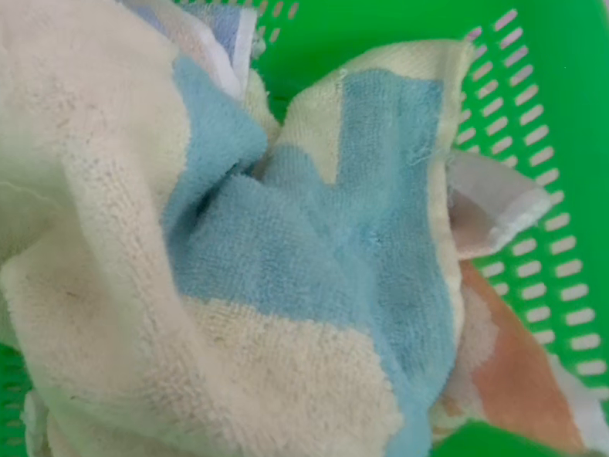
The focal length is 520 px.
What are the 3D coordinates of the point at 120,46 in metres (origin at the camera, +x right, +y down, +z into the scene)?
(-0.045, -0.043, 0.128)

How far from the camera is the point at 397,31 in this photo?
261 millimetres

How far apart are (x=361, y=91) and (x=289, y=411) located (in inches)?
5.83

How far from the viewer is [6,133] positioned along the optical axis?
4.07 inches

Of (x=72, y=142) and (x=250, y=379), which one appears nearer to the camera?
(x=72, y=142)

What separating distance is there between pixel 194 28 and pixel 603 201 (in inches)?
5.41

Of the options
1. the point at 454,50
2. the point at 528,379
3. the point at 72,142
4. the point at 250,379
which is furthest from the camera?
the point at 454,50

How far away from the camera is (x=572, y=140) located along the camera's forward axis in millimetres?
208

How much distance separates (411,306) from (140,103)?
108 millimetres

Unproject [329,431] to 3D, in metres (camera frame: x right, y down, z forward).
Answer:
(0.005, 0.043, 0.124)

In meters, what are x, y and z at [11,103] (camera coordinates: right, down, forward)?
(-0.062, -0.027, 0.103)

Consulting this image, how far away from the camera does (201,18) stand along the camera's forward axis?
0.212 metres

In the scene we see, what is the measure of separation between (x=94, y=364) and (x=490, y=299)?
139mm

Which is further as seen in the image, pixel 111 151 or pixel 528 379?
pixel 528 379

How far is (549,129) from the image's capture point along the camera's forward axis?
8.40 inches

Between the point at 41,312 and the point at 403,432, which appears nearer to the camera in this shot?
the point at 41,312

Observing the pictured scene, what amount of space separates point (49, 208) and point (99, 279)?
0.065ft

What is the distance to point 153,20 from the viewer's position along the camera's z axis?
0.184 metres

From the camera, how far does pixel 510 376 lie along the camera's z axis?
0.173 m

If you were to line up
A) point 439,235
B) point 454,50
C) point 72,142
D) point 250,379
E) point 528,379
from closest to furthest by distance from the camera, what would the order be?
point 72,142 < point 250,379 < point 528,379 < point 439,235 < point 454,50

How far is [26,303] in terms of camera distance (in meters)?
0.107

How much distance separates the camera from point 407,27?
0.849ft

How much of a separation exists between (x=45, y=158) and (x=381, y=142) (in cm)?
15.0
